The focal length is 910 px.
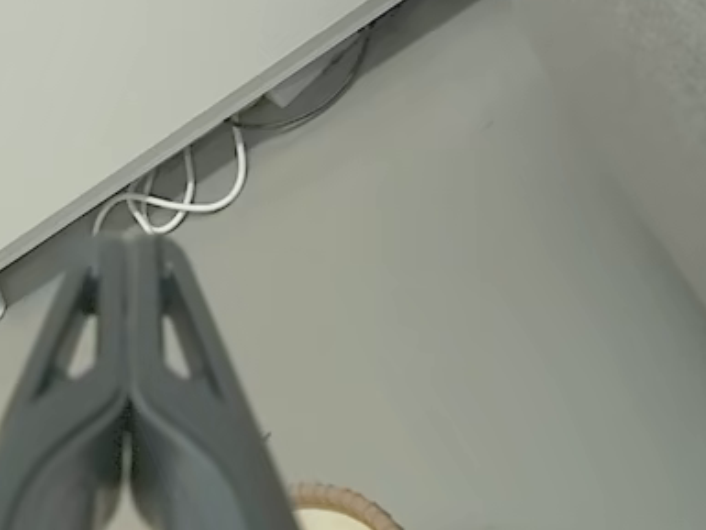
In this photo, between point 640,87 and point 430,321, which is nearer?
point 640,87

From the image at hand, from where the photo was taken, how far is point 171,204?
882mm

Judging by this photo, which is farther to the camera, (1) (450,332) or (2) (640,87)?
(1) (450,332)

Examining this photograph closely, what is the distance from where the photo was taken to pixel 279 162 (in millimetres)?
859

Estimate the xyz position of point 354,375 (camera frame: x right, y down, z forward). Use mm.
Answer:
(-1, 80, 680)

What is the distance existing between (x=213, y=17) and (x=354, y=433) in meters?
0.37

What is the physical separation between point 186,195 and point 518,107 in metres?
0.33

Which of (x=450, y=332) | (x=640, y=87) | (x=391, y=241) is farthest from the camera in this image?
(x=391, y=241)

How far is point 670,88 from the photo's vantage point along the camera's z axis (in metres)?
0.30

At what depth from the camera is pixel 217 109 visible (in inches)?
32.31

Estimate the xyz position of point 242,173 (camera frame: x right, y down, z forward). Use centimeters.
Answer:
(-10.6, -8.9, 87.0)

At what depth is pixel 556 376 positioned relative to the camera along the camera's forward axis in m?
0.61

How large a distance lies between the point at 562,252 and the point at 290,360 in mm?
214

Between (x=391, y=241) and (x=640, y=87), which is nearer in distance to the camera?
(x=640, y=87)

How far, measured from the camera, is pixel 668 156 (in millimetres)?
333

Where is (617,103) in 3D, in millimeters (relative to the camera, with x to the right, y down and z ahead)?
(97, -61, 365)

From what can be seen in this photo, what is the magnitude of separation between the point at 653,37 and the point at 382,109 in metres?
0.53

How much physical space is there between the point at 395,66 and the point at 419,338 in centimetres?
29.9

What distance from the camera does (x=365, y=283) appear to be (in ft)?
2.38

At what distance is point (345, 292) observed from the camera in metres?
0.73

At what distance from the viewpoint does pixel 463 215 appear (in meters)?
0.72

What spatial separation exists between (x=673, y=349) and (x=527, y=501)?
12.4 centimetres

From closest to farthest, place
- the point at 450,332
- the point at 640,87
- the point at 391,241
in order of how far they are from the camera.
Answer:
1. the point at 640,87
2. the point at 450,332
3. the point at 391,241
